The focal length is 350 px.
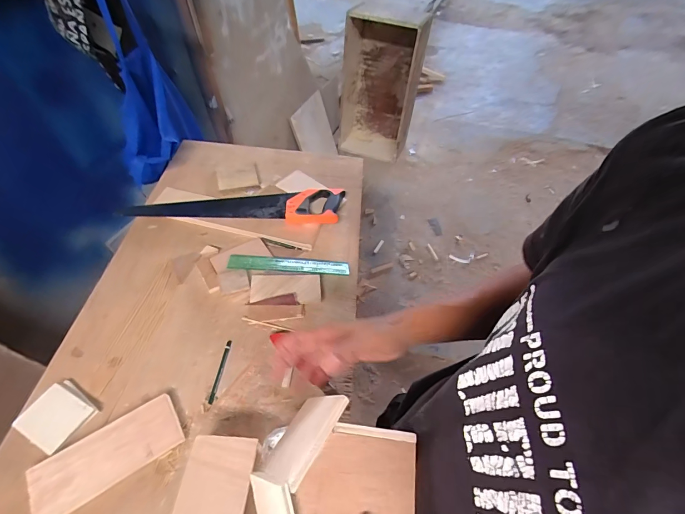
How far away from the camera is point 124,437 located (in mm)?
524

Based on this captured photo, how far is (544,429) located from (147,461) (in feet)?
1.792

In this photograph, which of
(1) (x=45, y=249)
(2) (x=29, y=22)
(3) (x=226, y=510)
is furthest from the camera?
(1) (x=45, y=249)

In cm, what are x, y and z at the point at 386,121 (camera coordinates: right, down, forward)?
(28.8, -88.5, 228.6)

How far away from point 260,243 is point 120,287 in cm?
29.1

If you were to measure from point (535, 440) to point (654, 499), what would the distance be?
2.78 inches

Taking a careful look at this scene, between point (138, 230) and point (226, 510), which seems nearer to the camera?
point (226, 510)

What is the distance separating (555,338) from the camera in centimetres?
22.8

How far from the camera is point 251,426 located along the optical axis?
0.571 metres

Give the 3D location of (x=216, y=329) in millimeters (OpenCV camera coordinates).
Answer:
(-240, 139, 664)

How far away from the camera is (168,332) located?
0.655m

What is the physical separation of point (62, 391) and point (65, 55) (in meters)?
0.710

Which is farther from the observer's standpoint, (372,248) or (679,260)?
(372,248)

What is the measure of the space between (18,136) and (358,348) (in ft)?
2.971

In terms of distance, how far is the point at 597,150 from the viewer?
224.6 centimetres

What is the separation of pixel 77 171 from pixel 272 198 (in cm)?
52.2

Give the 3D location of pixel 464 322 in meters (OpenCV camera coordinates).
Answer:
(0.147, 0.078, 0.417)

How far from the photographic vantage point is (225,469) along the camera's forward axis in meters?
0.481

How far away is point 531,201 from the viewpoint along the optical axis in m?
2.019

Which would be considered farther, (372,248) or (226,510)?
(372,248)

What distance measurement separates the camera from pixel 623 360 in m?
0.184

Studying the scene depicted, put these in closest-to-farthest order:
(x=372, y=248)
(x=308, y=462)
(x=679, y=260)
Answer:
(x=679, y=260) → (x=308, y=462) → (x=372, y=248)

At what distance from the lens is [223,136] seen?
1254mm
